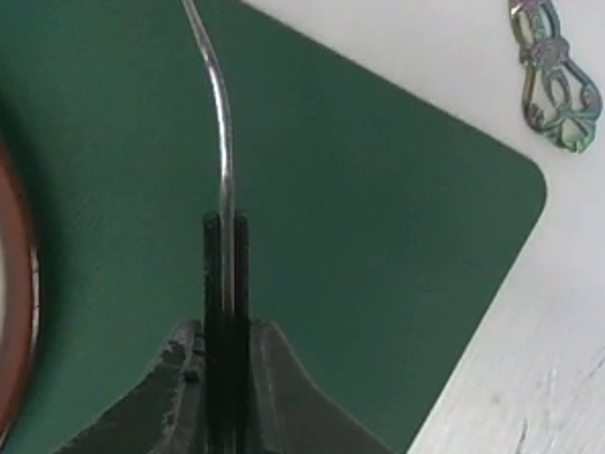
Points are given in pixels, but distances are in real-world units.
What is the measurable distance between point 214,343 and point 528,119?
0.18 m

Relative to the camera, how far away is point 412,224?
0.901 ft

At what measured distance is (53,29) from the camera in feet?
0.88

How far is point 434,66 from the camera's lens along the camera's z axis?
0.27 meters

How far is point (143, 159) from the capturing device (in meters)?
0.27

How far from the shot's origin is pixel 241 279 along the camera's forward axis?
143 mm

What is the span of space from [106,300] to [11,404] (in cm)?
4.7

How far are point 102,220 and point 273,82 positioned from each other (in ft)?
0.25

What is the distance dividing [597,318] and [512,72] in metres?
0.09

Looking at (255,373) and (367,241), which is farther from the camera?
(367,241)

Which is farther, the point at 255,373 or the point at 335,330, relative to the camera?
the point at 335,330

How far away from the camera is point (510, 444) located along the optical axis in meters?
0.28

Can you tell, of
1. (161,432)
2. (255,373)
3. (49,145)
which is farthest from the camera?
(49,145)

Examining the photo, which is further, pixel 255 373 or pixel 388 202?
pixel 388 202

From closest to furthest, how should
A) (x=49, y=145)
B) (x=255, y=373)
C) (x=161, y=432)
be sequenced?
(x=161, y=432), (x=255, y=373), (x=49, y=145)

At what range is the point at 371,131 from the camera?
273 mm

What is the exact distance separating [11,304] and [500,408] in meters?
0.17

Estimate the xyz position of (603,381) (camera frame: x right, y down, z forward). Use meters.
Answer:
(0.103, 0.053, 0.279)

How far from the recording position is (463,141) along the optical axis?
274 millimetres

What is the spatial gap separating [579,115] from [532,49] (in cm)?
2.7

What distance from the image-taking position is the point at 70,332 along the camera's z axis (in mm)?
270

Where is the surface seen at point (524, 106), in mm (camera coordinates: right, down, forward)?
(74, -41, 275)

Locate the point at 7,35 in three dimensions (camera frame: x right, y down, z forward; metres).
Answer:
(-0.102, -0.066, 0.267)
